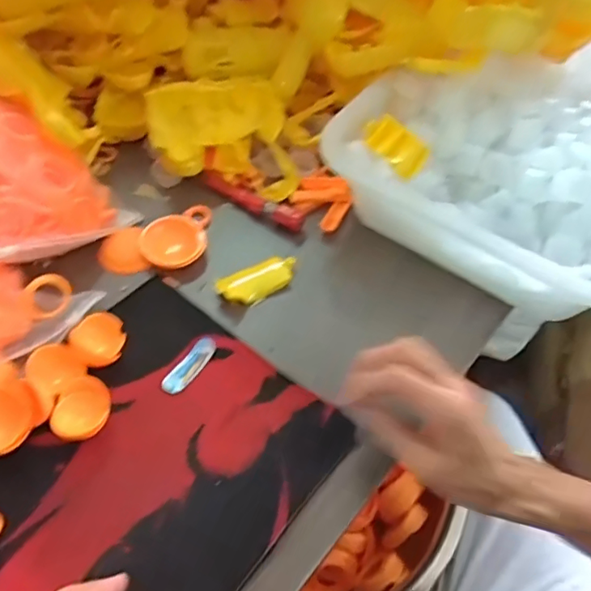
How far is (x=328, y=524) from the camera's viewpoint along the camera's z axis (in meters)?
0.38

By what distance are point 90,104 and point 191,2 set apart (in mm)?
167

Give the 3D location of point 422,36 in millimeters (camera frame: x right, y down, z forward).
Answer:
(132, -270, 578)

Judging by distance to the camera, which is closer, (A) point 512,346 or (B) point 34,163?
(B) point 34,163

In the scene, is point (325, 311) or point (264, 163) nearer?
point (325, 311)

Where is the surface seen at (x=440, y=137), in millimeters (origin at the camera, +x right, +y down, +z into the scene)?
(139, -151, 530)

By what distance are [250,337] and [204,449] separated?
0.336ft

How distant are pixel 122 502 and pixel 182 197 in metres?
0.31

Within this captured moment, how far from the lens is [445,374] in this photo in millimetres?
357

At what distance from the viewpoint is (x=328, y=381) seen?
1.445 feet

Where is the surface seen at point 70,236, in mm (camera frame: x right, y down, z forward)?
(-189, -50, 468)

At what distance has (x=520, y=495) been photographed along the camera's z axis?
353 mm

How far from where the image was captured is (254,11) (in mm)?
667

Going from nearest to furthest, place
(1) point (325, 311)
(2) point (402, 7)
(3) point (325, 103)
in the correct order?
(1) point (325, 311) < (2) point (402, 7) < (3) point (325, 103)

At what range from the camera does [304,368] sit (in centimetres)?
45.0

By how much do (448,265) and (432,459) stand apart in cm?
20.9

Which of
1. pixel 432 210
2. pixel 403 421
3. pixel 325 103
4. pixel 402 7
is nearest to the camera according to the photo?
pixel 403 421

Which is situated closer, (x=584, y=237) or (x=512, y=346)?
(x=584, y=237)

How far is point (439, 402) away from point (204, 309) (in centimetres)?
22.4

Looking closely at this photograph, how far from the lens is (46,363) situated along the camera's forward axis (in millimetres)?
428

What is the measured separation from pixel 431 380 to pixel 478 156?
266 millimetres

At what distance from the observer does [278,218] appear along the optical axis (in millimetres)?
528

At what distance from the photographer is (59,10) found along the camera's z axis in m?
0.56
